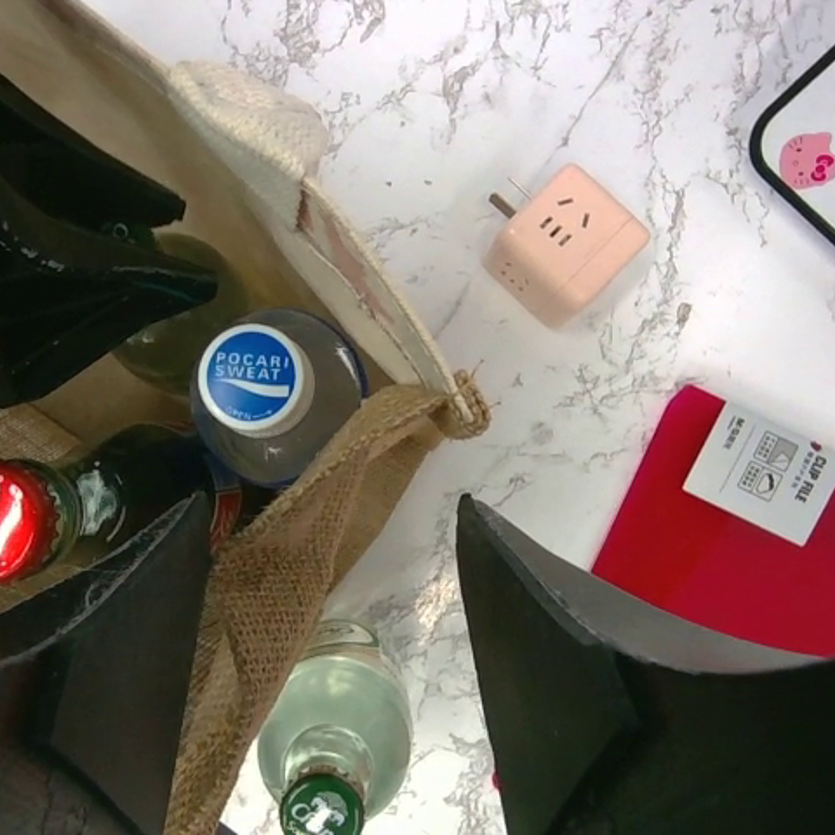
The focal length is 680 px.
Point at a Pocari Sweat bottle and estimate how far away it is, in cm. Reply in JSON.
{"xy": [279, 381], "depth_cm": 18.3}
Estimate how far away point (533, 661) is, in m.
0.091
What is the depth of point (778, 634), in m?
0.365
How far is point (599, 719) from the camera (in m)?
0.068
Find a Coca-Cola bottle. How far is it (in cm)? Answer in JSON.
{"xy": [13, 517], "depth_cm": 14.6}
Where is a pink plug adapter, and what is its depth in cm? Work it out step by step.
Location: (561, 247)
Opposite edges: (504, 284), (600, 188)
Apparent span = √((600 - 504)² + (284 - 188)²) = 136 px
Physical span ≈ 6.7 cm
Depth = focal length × physical span / apparent span = 680 × 6.7 / 136 = 33.5 cm
